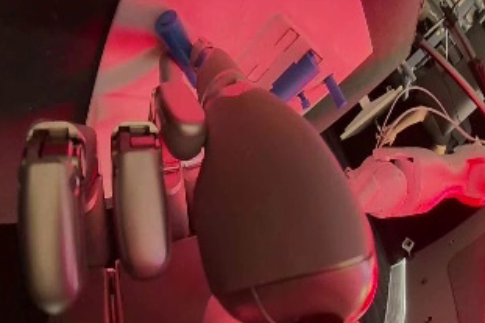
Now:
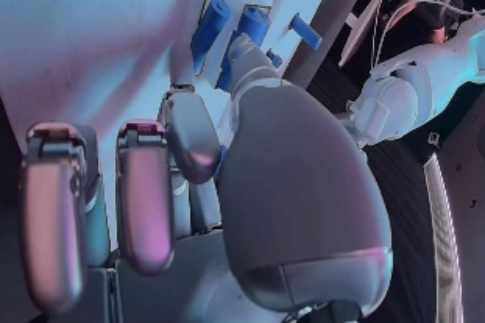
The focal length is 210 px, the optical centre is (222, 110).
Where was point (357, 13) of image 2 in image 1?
[372, 98]
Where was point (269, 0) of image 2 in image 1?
[319, 52]
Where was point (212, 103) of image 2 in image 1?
hidden
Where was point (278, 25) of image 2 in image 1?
[316, 75]
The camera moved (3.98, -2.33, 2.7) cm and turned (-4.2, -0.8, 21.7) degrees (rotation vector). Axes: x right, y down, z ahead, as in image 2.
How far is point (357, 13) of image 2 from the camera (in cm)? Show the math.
Match in image 1: (372, 98)
Lens distortion: too large to triangulate
Depth by eye ~ 142.7 cm
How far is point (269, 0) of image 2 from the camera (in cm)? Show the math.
Match in image 1: (319, 52)
Lens distortion: too large to triangulate
Depth by eye ~ 19.7 cm
